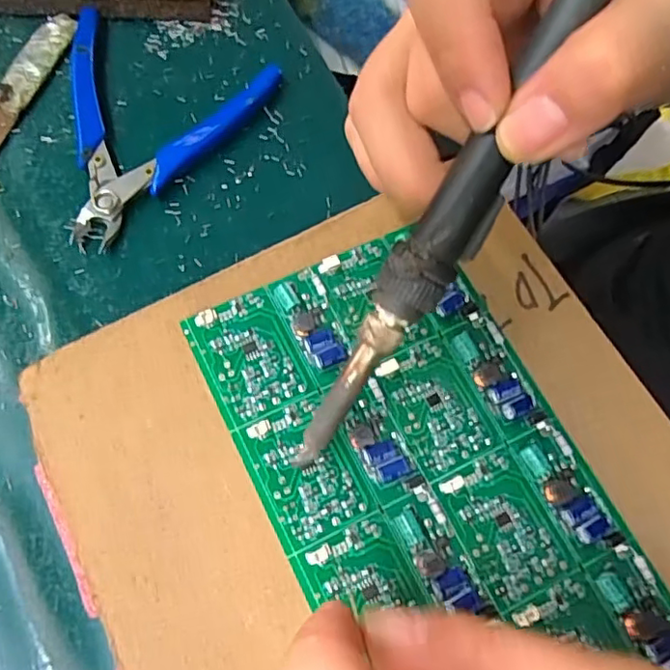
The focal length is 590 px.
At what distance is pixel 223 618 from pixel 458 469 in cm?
9.3

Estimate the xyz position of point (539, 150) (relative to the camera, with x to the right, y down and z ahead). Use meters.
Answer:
(0.051, -0.046, 0.154)

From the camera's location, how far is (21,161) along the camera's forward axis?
0.267 m

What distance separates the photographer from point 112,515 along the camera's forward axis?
199mm

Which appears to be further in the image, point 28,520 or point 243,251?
point 243,251

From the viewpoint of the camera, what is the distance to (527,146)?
15.4cm

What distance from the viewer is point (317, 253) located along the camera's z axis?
9.63 inches

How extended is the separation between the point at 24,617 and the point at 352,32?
759 mm

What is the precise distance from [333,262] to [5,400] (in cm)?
14.0

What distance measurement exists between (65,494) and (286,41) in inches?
9.58

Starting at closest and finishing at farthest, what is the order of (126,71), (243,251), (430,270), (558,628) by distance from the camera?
(430,270) → (558,628) → (243,251) → (126,71)

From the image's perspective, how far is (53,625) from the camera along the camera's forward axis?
7.87 inches

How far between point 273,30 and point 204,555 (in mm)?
257

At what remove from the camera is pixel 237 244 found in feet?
0.859

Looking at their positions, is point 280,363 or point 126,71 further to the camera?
point 126,71

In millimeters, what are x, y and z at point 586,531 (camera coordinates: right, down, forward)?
(80, 64, 197)

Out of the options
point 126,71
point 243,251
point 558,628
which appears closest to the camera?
point 558,628

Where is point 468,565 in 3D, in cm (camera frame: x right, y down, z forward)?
(4.3, 7.5, 19.5)

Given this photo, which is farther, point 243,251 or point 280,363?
point 243,251

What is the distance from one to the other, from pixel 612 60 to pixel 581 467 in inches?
5.16

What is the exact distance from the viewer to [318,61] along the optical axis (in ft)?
1.000

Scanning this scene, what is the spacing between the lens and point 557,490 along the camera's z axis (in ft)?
0.658

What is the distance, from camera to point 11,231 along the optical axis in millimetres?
252
